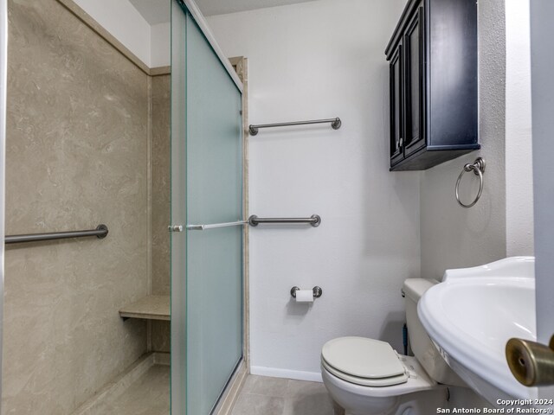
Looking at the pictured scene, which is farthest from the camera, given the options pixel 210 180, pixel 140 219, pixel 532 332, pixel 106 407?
pixel 140 219

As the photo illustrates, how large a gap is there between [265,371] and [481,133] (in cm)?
176

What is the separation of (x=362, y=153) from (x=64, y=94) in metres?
1.63

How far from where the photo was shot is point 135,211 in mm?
1835

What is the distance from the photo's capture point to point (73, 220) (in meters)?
1.37

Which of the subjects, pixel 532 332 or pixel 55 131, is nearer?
pixel 532 332

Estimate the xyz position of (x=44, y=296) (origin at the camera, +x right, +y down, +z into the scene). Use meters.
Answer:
(-1.06, 0.41, 1.21)

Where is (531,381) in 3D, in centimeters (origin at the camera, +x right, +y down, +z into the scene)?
(21, 14, 22)

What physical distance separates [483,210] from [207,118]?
46.7 inches

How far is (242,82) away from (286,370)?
1904mm

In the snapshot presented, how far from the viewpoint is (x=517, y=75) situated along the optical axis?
86 cm

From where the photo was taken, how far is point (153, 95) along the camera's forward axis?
199cm

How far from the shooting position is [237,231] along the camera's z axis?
5.43ft

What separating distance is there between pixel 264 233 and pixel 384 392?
1039 mm

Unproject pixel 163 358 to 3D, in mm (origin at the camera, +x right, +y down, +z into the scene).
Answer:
(-821, 1089, 1910)

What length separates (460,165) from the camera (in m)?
1.15

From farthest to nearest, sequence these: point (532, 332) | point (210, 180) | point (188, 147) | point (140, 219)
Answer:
point (140, 219) → point (210, 180) → point (188, 147) → point (532, 332)

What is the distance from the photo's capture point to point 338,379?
1112 mm

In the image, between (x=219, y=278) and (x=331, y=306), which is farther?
(x=331, y=306)

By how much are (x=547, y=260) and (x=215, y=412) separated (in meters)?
1.49

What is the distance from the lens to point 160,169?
1.97 m

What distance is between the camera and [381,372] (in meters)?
1.10

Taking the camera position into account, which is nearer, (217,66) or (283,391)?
(217,66)
